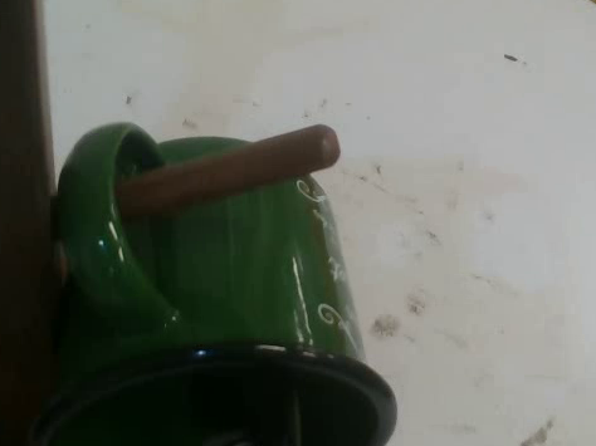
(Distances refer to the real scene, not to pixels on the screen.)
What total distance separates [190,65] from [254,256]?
234mm

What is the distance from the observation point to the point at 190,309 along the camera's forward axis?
6.58 inches

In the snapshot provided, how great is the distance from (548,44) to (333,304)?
34.8 cm

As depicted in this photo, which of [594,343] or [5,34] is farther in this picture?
[594,343]

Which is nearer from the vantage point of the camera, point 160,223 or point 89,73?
point 160,223

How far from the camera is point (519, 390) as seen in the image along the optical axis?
33.1cm

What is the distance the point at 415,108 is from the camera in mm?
415

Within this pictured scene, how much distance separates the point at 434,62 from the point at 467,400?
0.675 feet

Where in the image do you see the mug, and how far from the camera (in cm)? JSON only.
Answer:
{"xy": [237, 279], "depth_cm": 17.4}

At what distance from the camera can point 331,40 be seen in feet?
1.41

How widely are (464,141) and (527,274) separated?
0.275 ft

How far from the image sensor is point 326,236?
0.674 feet

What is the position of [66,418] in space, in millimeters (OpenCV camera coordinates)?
(-52, 44, 172)

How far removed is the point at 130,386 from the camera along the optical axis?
0.16m

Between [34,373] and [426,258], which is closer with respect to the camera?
[34,373]

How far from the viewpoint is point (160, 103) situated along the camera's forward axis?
374mm

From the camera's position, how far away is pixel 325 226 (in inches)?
8.19

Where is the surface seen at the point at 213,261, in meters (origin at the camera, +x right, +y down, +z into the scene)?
(-0.020, 0.009, 0.175)
